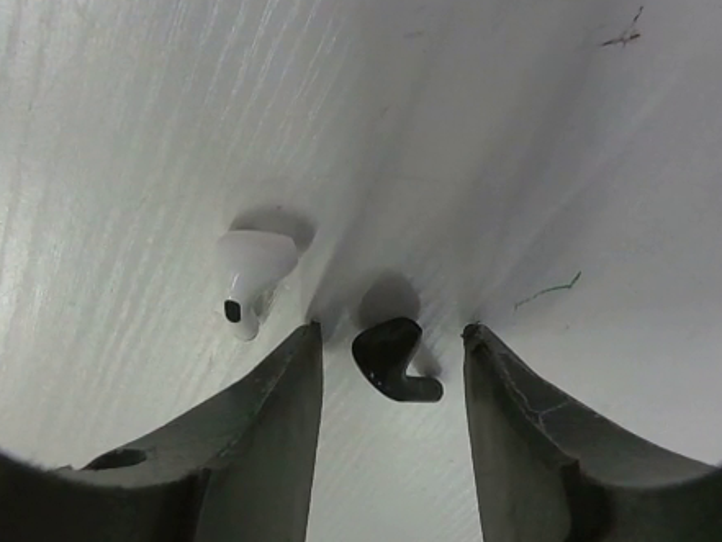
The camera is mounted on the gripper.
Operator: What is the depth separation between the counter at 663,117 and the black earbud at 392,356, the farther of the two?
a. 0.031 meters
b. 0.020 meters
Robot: a
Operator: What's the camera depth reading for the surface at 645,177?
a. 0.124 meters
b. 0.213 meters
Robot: a
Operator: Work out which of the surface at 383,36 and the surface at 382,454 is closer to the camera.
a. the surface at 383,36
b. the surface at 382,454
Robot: a
